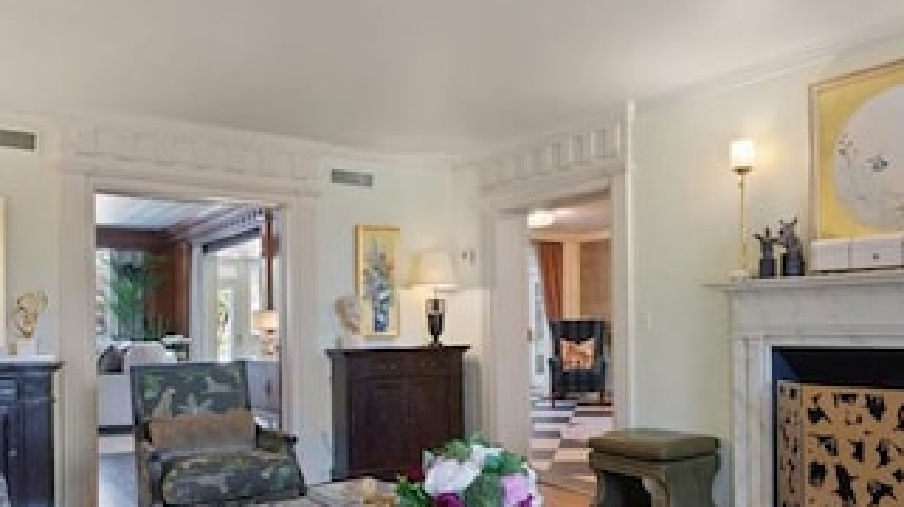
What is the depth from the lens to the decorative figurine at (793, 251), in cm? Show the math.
Opposite edges: (788, 219), (795, 276)
Physical span across the line of sight: about 27.9 cm
Span in pixels = sqrt((795 - 788)^2 + (276 - 219)^2) = 57 px
Focal length: about 760 px
Depth = focal length * physical span / span in pixels = 760 * 27.9 / 57 = 372.0 cm
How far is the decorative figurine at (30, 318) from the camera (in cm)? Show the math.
Opposite edges: (34, 290), (16, 354)
Physical span across the line of sight: about 38.1 cm
Span in pixels = sqrt((34 - 16)^2 + (354 - 290)^2) = 66 px
Depth = focal length * physical span / span in pixels = 760 * 38.1 / 66 = 438.7 cm
